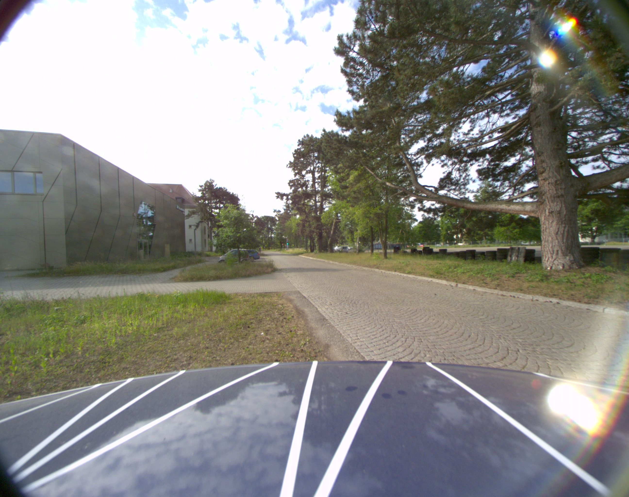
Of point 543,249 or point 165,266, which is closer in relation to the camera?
point 543,249

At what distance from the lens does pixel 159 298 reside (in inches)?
264

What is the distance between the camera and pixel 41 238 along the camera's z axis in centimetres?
1596

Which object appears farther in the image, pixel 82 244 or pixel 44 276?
pixel 82 244

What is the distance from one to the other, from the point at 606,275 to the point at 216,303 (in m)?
11.8

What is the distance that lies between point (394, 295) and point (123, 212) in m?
28.4

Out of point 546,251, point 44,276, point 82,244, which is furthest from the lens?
point 82,244

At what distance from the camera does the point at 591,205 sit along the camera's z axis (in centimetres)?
1121

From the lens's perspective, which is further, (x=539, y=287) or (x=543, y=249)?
(x=543, y=249)

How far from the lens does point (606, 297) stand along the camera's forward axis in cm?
530

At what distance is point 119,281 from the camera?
1155 cm

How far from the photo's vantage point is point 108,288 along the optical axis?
32.0 ft

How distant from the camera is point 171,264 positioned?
16.8 meters

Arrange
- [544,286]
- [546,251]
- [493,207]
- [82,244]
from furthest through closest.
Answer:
[82,244] → [493,207] → [546,251] → [544,286]

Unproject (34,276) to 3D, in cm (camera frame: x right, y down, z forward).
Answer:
(-1613, 147, 1265)

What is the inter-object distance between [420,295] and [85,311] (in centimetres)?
885

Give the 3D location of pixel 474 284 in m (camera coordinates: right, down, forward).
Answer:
(5.77, 1.22, 8.05)

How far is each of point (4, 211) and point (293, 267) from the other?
20.6 metres

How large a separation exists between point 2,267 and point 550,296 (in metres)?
29.8

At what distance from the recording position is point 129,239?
2421 cm

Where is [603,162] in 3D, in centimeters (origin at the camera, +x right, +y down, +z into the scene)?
(1519, -464, 1165)

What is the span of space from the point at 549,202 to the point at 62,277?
23.3 meters

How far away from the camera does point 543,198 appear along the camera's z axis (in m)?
7.79
